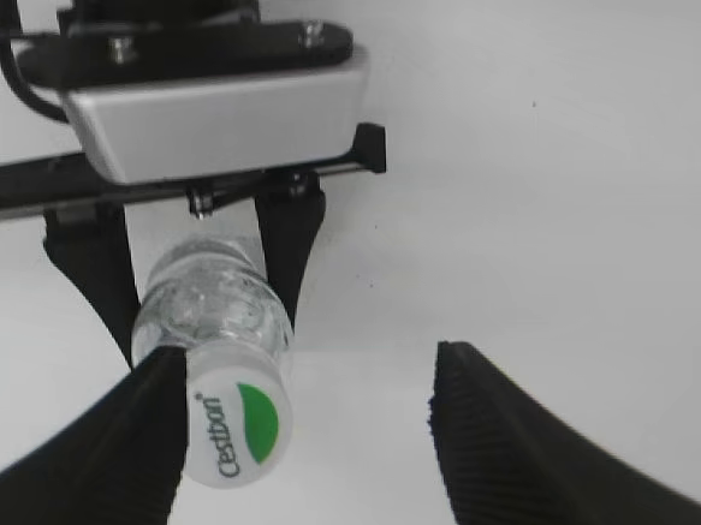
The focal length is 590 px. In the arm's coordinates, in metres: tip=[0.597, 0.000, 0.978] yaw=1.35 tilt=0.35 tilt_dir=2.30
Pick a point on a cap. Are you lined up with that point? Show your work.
Cap: pixel (241, 431)
Where the gripper would land: (261, 311)
Gap right in the picture ≈ -0.012 m
Gap up in the picture ≈ -0.018 m
Picture right, in the arm's axes = (cos(yaw), sin(yaw)) = (cos(1.35), sin(1.35)) = (0.219, 0.976)
Picture up, in the arm's axes = (-sin(yaw), cos(yaw)) = (-0.976, 0.219)
Move = gap right × picture right + gap up × picture up = -0.012 × (0.219, 0.976) + (-0.018) × (-0.976, 0.219) = (0.015, -0.016) m
New position = tip + move = (0.597, 0.000) + (0.015, -0.016) = (0.612, -0.016) m
Distance to move = √(0.015² + (-0.016)²) = 0.022 m
Lined up (within 0.02 m)? 0.022 ≥ 0.02, so no
